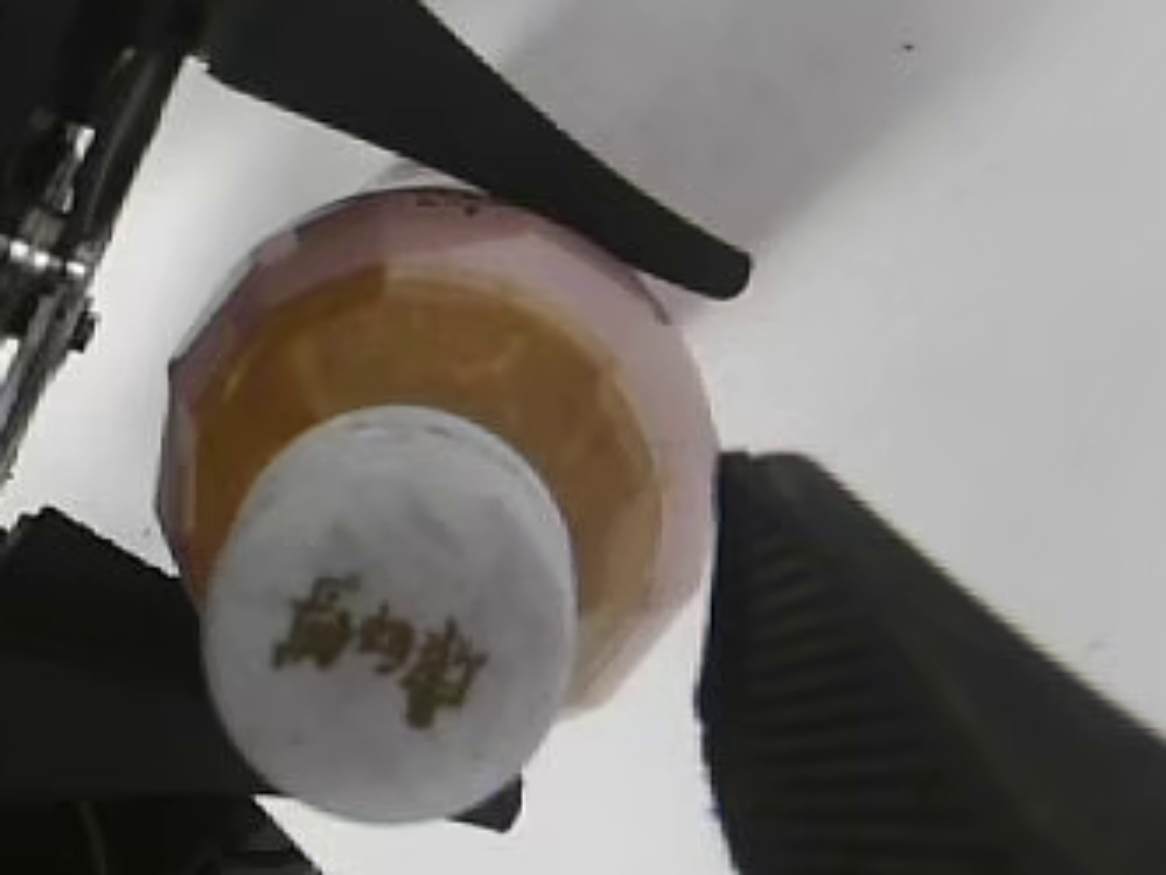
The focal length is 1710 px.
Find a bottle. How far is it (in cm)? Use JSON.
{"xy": [439, 439], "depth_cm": 14.2}
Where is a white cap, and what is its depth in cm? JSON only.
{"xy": [390, 586], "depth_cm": 13.4}
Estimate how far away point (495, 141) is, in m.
0.20
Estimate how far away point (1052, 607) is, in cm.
34.5
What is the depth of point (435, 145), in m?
0.20
